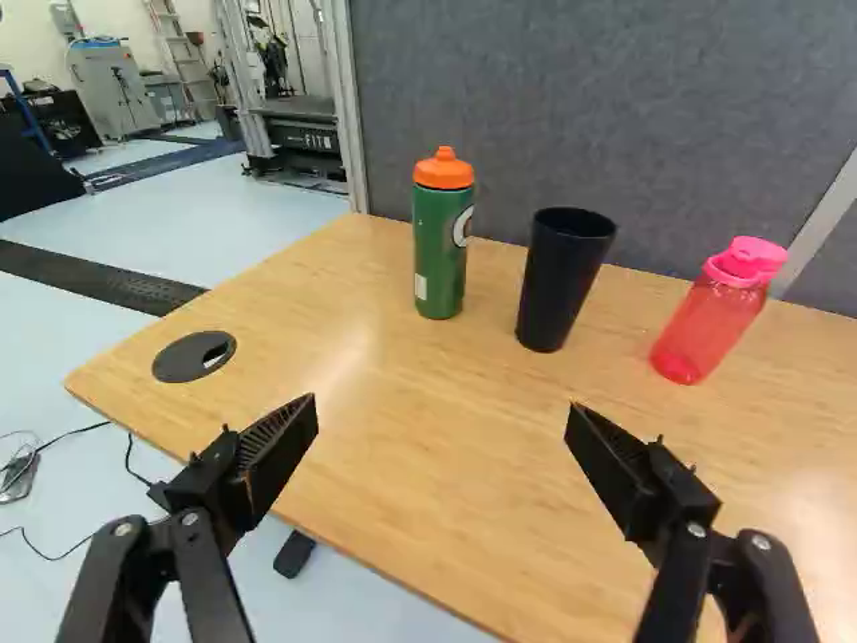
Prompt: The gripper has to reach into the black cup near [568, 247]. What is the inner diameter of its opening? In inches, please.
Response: 3.3 inches

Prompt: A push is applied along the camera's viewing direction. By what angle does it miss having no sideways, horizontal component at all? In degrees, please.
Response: 50°

